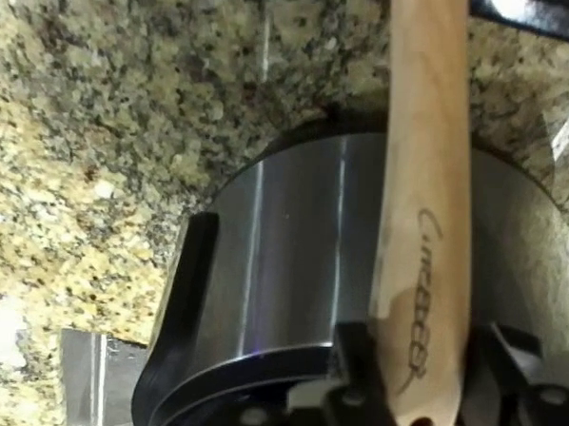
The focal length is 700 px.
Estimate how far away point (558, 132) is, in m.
0.404
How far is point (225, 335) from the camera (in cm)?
31.9
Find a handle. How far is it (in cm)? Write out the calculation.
Location: (422, 265)
Opposite edges: (381, 208), (469, 211)
Span in the image = sqrt((469 - 381)**2 + (211 - 208)**2) = 88 px
Physical span ~ 2.0 cm
Distance = focal length * physical span / span in the image = 700 * 2.0 / 88 = 15.9 cm
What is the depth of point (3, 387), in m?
0.711
